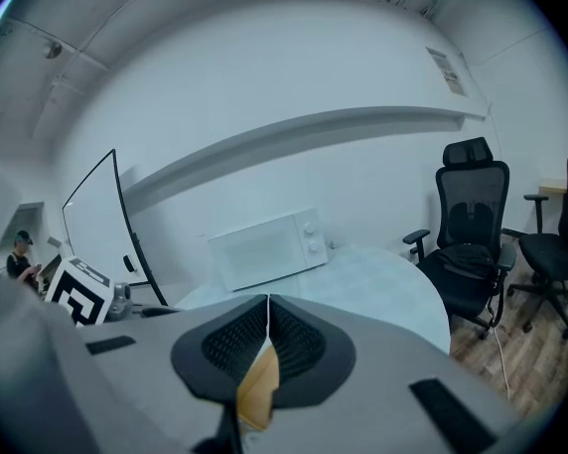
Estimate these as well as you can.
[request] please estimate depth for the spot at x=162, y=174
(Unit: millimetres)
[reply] It's about 792 mm away.
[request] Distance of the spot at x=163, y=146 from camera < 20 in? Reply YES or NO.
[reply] NO
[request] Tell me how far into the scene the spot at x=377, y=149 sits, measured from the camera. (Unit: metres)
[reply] I'd estimate 0.902 m.
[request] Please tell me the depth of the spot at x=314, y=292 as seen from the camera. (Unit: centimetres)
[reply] Its depth is about 48.2 cm.
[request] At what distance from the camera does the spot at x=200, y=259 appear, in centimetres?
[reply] Around 97.9 cm.
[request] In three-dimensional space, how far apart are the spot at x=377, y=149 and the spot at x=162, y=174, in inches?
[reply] ~58.8 in
